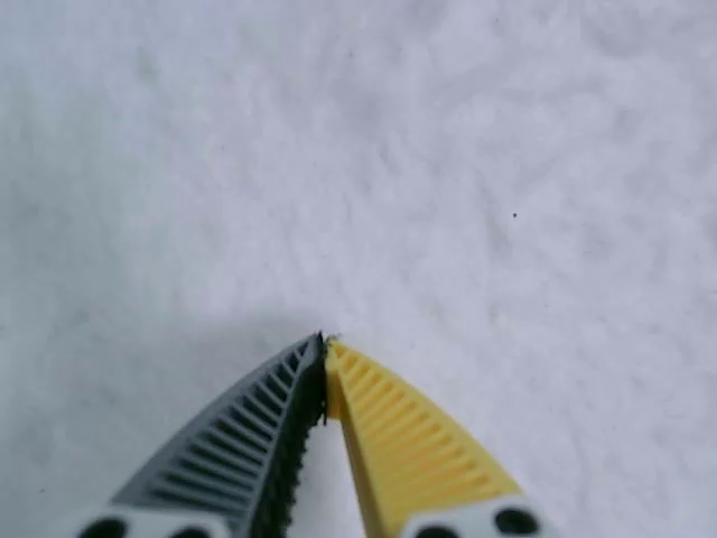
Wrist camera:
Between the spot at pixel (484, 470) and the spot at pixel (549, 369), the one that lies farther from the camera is the spot at pixel (549, 369).
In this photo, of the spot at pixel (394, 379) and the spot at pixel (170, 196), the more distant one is the spot at pixel (170, 196).
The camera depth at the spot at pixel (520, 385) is fourteen centimetres.
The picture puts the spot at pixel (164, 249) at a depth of fifteen centimetres.
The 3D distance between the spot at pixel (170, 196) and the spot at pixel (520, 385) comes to eleven centimetres.
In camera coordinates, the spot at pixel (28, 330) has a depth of fifteen centimetres.
